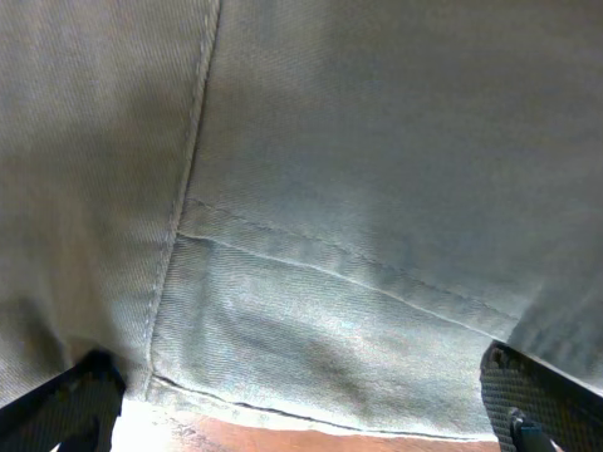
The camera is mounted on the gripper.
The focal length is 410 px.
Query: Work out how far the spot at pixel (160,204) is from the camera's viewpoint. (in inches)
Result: Its depth is about 3.0 inches.
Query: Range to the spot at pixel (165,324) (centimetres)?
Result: Maybe 8.7 centimetres.
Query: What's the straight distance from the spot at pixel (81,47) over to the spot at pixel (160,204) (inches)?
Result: About 1.1 inches, straight-line.
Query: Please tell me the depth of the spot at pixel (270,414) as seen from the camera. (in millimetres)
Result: It's about 105 millimetres away.
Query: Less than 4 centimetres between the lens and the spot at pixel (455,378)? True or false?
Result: False
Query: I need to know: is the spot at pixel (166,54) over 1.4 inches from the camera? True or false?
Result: True
